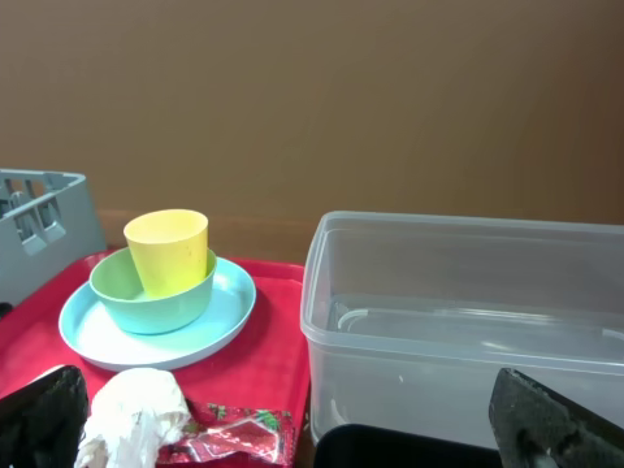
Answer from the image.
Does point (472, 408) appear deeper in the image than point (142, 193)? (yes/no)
No.
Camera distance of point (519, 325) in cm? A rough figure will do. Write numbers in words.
Forty centimetres.
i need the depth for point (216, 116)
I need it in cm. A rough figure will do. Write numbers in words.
Fifty-nine centimetres.
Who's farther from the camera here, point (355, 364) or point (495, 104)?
Point (495, 104).
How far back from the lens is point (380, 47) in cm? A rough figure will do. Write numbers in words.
Fifty-two centimetres.
